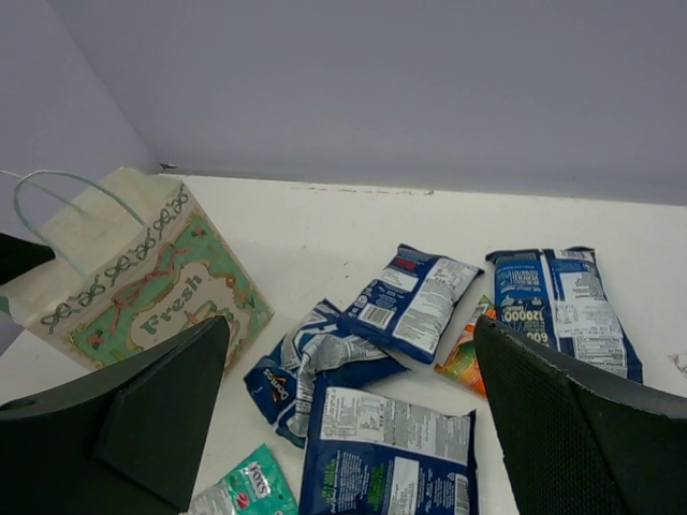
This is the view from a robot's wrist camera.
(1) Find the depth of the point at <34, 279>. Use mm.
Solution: Around 409 millimeters.
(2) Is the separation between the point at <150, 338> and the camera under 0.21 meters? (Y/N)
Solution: N
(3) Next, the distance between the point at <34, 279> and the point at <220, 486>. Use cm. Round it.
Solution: About 30 centimeters.
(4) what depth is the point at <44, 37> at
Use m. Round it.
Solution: That's 0.77 meters.
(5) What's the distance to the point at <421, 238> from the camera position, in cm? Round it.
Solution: Its depth is about 68 centimeters.
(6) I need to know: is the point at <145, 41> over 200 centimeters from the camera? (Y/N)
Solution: N
